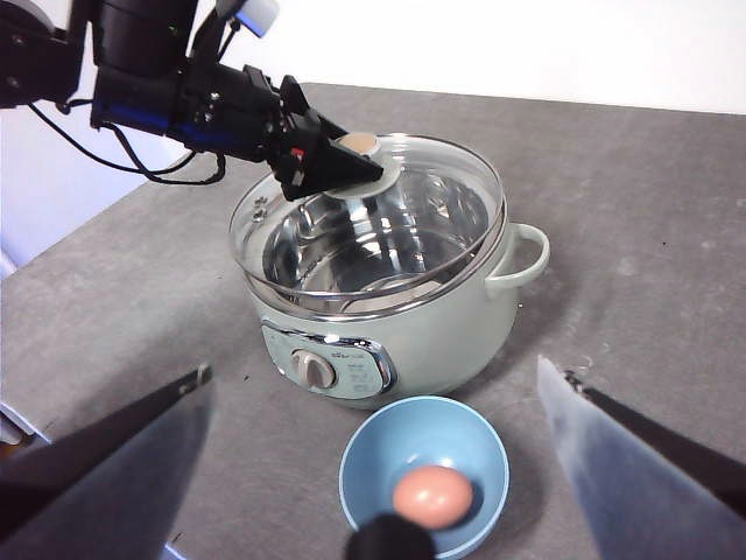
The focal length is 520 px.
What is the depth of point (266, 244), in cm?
47.4
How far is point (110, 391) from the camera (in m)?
0.560
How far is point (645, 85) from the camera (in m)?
0.748
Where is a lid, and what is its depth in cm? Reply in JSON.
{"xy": [430, 200], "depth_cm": 52.3}
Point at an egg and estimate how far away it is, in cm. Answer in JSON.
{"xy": [433, 495], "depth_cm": 37.3}
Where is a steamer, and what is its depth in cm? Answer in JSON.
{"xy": [454, 338], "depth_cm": 41.2}
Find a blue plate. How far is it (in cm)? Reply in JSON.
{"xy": [386, 449], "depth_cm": 41.7}
